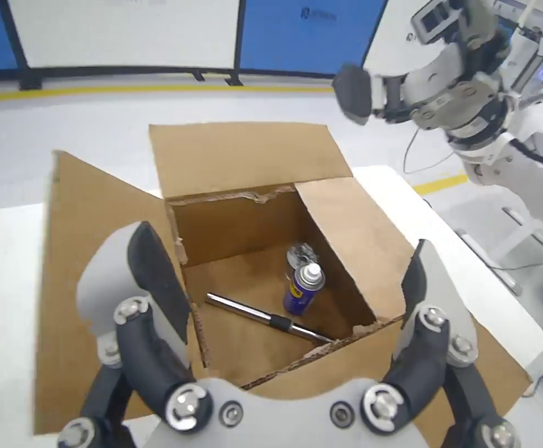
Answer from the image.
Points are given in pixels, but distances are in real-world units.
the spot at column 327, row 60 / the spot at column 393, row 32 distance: 0.81 m
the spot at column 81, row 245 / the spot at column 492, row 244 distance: 2.15 m
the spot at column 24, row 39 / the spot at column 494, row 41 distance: 2.43 m
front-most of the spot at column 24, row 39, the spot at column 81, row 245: the spot at column 81, row 245
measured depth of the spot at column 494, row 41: 0.17 m
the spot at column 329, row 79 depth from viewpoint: 2.79 m
